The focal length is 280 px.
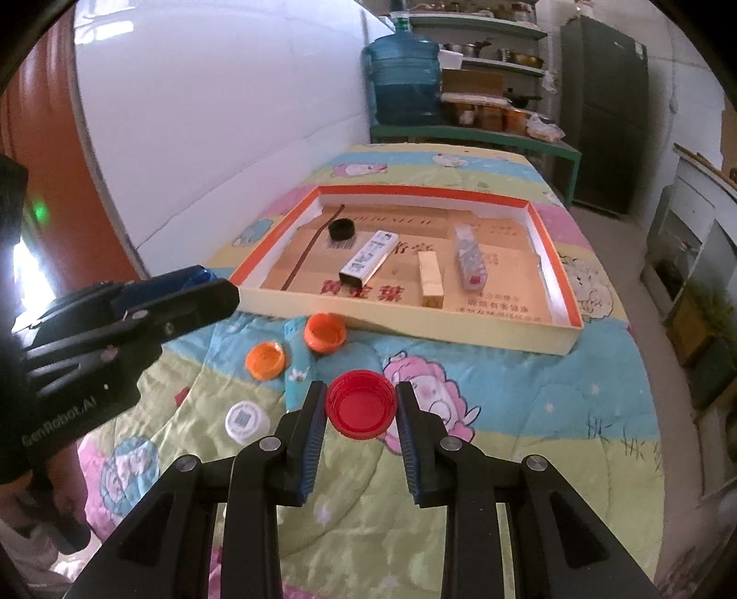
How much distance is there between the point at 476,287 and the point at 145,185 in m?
0.366

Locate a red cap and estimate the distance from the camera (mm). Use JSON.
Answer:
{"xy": [360, 409], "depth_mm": 117}

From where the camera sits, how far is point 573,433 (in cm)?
14.2

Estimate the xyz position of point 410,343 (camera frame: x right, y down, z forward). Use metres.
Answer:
(0.035, 0.021, 0.211)

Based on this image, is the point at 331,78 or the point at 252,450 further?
the point at 331,78

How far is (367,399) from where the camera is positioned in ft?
0.390

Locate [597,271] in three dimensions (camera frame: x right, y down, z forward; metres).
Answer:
(0.280, -0.053, 0.251)

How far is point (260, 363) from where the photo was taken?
20.4cm

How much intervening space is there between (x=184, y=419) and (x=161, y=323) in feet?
0.446

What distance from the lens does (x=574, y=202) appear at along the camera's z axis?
1525mm

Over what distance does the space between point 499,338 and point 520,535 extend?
15.9 centimetres

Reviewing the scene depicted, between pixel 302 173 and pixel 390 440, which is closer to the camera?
pixel 390 440

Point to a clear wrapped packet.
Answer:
(470, 263)

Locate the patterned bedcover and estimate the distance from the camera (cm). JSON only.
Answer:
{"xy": [530, 415], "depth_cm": 15.9}

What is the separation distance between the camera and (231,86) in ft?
0.948

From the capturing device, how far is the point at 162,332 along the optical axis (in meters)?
0.089

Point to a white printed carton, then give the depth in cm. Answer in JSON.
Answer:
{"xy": [369, 261], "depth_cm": 26.4}

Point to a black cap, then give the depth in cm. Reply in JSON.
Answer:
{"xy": [342, 229], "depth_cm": 31.1}

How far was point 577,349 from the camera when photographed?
0.187 meters

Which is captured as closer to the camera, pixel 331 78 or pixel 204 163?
pixel 204 163

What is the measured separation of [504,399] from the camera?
0.170m

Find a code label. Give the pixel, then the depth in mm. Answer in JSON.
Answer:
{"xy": [242, 419], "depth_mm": 169}

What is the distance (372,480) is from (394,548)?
0.145 ft
